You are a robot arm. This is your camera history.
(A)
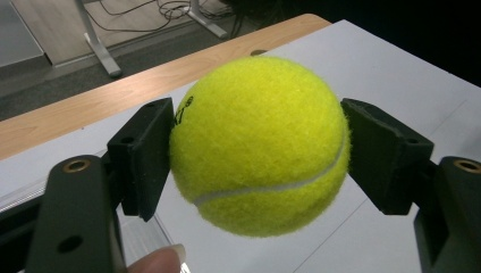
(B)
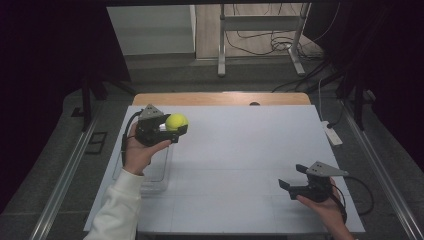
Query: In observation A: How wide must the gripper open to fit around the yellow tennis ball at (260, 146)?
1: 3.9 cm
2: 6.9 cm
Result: 2
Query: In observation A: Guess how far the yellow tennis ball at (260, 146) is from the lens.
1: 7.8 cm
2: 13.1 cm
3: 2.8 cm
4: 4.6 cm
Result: 1
